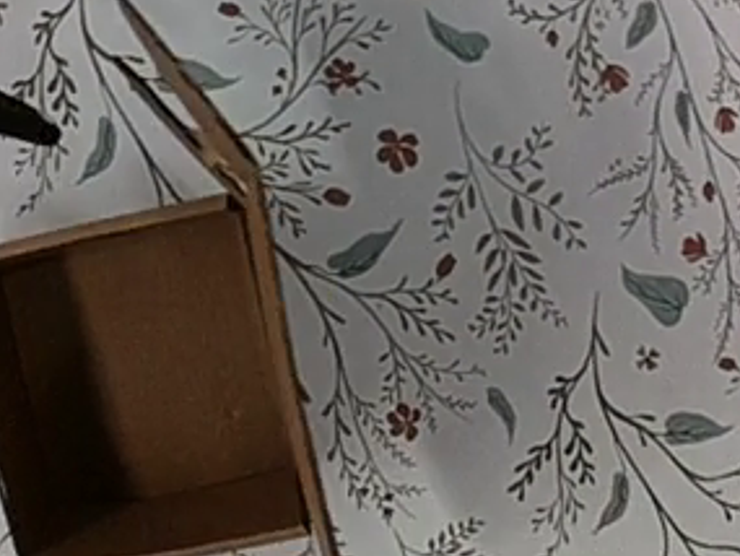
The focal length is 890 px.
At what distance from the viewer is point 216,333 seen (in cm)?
33.0

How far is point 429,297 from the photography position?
1.118 ft

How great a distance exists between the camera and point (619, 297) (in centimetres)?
34.8

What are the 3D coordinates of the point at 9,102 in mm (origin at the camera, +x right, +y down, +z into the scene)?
(-63, -29, 143)

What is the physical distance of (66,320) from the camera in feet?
1.064

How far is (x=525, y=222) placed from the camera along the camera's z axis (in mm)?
342

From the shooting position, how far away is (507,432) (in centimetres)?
34.7

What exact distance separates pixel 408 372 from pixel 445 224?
5.9 cm

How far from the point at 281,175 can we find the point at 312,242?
0.092 feet

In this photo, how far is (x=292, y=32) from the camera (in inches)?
12.95

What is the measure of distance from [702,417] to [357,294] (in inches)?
6.11

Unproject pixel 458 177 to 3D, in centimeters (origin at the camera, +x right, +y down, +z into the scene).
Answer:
(3.4, -3.8, 33.9)

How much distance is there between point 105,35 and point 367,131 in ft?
0.356

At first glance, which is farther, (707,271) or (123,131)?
(707,271)

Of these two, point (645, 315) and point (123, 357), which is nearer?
point (123, 357)

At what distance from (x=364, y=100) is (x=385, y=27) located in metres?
0.030

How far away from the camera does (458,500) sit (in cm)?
34.7

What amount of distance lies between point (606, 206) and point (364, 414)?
126 millimetres

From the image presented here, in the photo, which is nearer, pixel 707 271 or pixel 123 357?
pixel 123 357

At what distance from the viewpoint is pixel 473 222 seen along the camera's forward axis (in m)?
0.340

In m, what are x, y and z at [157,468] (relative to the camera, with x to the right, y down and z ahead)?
(-0.082, 0.074, 0.332)
